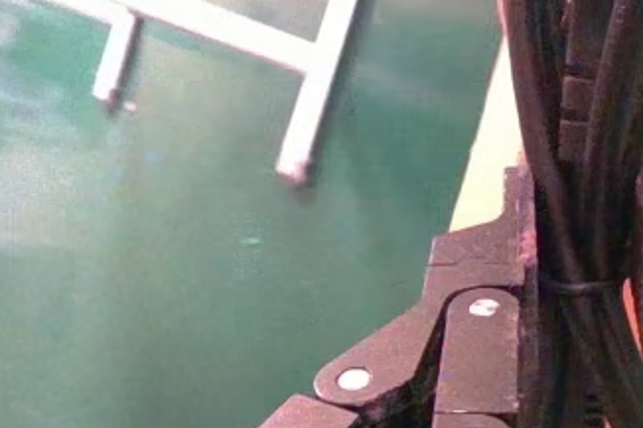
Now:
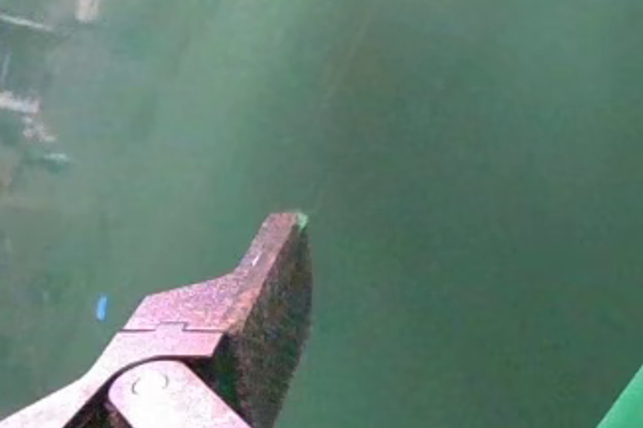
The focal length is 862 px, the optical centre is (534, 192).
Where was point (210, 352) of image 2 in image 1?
on the gripper
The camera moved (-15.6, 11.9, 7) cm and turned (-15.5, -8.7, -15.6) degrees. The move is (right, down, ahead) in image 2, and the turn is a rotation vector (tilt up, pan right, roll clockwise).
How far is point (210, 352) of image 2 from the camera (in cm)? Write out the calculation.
In image 1: it moves with the camera, so can't triangulate
Estimated depth ≈ 11.2 cm
